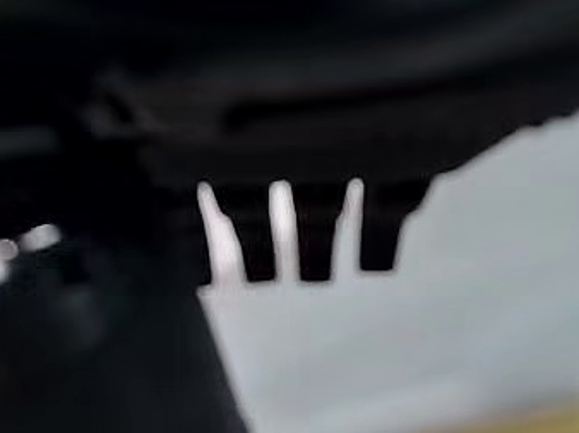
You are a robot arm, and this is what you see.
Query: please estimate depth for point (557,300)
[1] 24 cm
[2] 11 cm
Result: 1
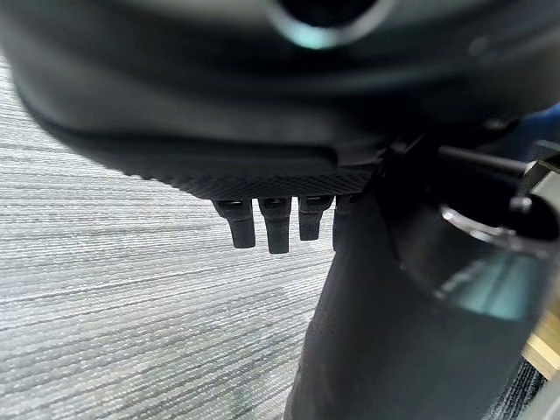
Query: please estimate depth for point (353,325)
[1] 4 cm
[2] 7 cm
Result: 2
